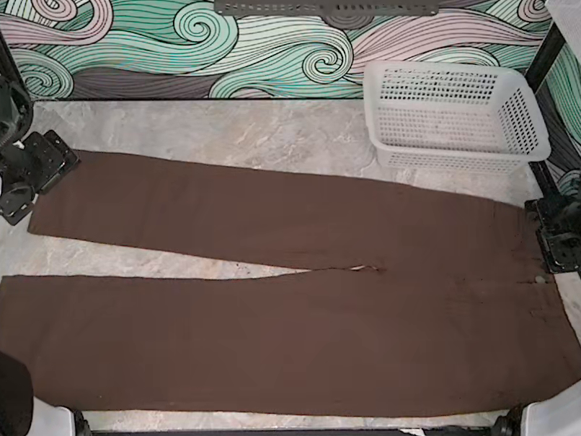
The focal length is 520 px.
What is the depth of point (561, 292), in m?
0.924
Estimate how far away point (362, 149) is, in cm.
116.2
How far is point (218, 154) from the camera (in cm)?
115.2
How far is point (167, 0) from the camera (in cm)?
109.5
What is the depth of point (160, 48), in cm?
119.1
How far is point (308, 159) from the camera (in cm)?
114.1
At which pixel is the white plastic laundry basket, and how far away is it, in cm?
(420, 118), 121.6 cm
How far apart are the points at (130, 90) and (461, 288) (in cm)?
84.1
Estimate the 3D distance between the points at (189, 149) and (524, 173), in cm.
72.4
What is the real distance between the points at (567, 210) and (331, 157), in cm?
48.7
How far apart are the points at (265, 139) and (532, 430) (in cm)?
71.9
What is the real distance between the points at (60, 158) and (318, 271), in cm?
51.0
